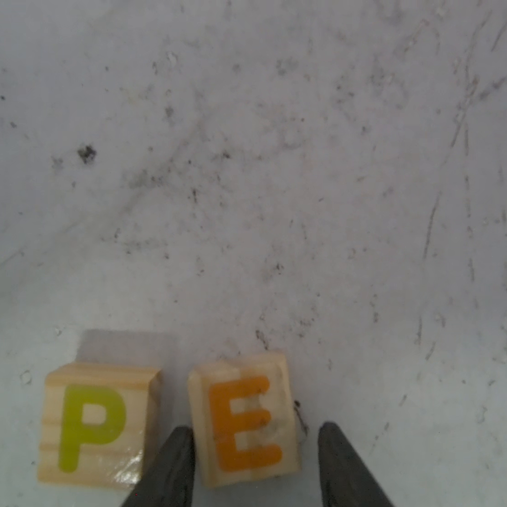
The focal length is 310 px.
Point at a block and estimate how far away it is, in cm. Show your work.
Position in the image: (239, 390)
Edge pixels: (193, 427), (294, 411)
Span in the image = √((294 - 193)² + (427 - 411)²) = 102 px
Actual span ≈ 2.9 cm
Distance = focal length × actual span / span in the image = 310 × 2.9 / 102 = 8.8 cm
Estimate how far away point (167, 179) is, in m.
0.105
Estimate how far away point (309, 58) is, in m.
0.107
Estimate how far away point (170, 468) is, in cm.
7.7
